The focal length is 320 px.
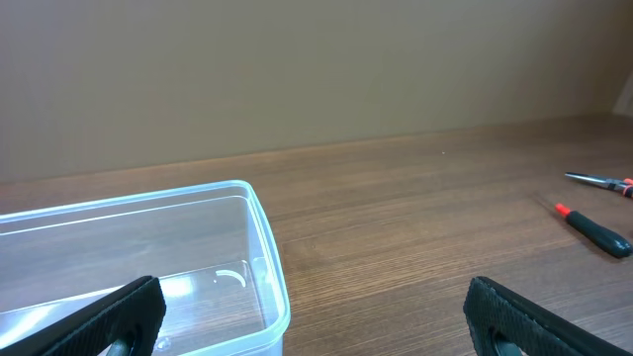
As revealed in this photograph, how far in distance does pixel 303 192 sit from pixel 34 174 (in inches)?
17.69

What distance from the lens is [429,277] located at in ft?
1.106

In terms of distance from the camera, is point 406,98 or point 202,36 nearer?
point 202,36

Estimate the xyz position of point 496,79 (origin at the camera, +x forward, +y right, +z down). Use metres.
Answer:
(0.714, 0.402, -0.223)

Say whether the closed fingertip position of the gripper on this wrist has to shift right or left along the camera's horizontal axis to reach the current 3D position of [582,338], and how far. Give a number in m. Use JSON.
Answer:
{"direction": "right", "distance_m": 0.050}

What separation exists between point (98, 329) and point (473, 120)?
32.14 inches

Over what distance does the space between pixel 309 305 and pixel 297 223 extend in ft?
0.427

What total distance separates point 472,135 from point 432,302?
0.493m

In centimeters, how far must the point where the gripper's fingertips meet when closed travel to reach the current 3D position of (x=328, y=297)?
23.3

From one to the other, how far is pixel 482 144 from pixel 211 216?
0.565 meters

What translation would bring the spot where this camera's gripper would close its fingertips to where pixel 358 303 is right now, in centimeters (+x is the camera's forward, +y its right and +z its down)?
(21.2, 4.1, 8.5)

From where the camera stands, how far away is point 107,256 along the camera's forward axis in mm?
316

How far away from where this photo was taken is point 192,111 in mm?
554

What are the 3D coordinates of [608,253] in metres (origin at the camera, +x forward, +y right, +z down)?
(0.367, 0.337, 0.086)

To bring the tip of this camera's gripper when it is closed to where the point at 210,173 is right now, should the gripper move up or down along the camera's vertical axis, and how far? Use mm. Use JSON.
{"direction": "up", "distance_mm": 43}

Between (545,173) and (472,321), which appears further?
(545,173)

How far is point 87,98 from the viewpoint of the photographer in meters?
0.497

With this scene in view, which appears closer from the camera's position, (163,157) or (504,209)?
(504,209)

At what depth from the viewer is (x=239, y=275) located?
33.9 cm

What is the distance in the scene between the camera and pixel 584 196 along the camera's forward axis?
47.6 cm

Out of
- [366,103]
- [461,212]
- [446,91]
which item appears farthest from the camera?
[446,91]

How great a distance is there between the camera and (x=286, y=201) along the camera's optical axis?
1.527ft

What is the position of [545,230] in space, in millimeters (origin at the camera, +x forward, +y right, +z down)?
(405, 291, 66)

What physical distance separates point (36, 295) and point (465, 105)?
0.789 metres

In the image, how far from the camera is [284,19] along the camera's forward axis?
528 mm

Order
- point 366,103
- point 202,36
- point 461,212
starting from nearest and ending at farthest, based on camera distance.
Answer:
point 461,212, point 202,36, point 366,103

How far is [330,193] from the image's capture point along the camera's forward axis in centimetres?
48.5
